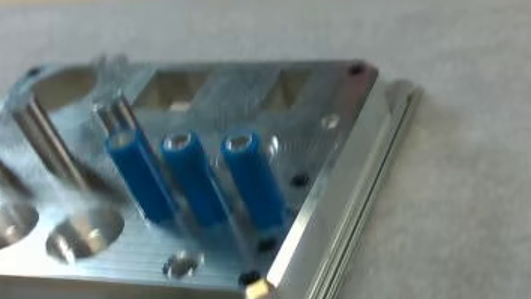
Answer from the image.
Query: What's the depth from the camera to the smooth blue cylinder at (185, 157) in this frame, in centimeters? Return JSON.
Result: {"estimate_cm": 42}
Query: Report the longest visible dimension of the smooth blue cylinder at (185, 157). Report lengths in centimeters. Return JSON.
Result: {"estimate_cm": 5}
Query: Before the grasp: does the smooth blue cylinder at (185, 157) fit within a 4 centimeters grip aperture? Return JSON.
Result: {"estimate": true}
